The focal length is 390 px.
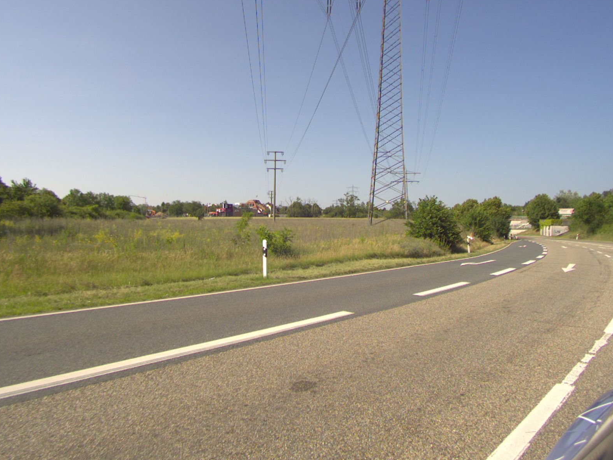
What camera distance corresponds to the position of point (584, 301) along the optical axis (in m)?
8.41

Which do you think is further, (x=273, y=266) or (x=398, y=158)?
(x=398, y=158)

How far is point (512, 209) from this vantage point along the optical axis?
8246 centimetres

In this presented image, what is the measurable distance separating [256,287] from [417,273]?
614cm

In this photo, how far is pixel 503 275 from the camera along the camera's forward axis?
13.3 m

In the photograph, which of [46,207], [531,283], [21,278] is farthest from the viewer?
[46,207]

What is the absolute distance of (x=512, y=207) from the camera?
8280 cm

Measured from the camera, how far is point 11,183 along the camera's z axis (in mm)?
52459

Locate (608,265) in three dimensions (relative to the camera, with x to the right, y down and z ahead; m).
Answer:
(13.07, 1.47, 17.64)

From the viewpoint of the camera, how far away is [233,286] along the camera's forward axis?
9.53 meters

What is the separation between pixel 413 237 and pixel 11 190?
5512 cm

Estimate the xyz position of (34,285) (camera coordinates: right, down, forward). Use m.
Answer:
(-6.42, 1.26, 8.69)

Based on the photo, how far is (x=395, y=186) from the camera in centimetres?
6411

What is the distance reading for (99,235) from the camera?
849 inches

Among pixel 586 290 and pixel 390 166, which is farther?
pixel 390 166

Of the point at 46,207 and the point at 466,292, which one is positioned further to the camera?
the point at 46,207

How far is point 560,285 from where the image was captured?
10617mm

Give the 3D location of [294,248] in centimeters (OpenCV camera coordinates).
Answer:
(-60, 86, 1910)

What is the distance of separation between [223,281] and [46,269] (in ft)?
14.3

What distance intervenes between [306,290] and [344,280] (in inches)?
83.4

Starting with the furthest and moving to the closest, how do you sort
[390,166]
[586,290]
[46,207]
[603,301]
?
[390,166] > [46,207] > [586,290] > [603,301]

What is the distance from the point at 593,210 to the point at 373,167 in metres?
50.4

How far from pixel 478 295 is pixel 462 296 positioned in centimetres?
41
